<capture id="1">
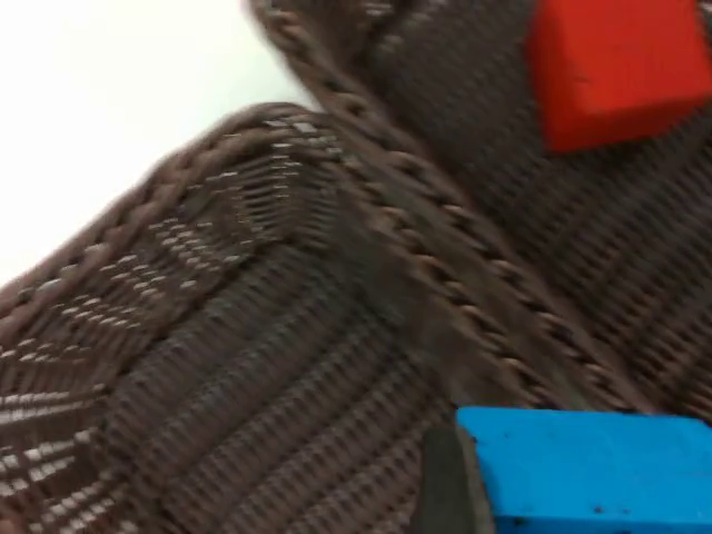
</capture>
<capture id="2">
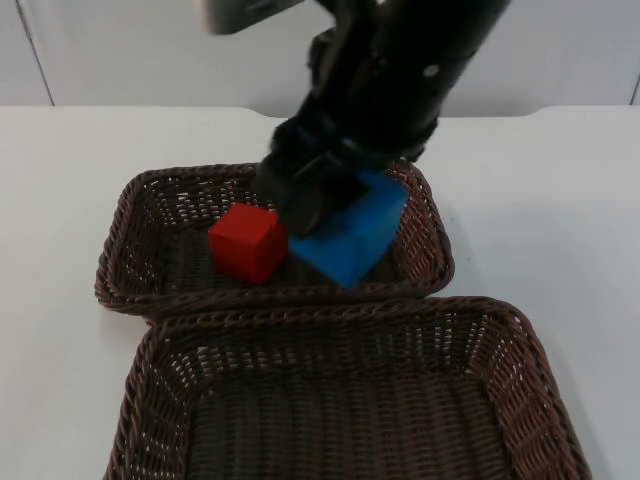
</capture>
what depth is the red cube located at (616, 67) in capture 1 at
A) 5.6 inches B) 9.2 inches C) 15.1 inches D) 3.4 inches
B) 9.2 inches
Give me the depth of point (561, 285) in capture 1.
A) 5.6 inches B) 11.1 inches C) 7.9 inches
B) 11.1 inches
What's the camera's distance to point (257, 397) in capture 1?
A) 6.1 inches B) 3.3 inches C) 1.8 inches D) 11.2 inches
D) 11.2 inches
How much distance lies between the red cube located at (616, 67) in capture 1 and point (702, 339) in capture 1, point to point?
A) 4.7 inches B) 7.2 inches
A) 4.7 inches
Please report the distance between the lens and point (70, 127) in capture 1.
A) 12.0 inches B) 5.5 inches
A) 12.0 inches
